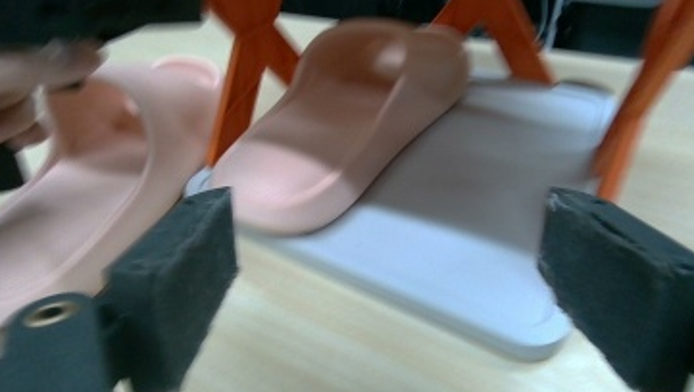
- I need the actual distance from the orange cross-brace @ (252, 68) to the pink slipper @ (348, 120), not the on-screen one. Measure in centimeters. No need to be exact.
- 8 centimeters
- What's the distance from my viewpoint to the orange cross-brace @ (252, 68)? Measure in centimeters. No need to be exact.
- 30 centimeters
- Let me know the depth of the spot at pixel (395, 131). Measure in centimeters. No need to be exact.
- 28 centimeters
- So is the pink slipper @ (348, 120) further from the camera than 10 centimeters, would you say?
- yes
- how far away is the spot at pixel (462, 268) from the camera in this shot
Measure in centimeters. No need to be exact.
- 22 centimeters
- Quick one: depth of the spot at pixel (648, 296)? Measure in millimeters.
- 65 millimeters
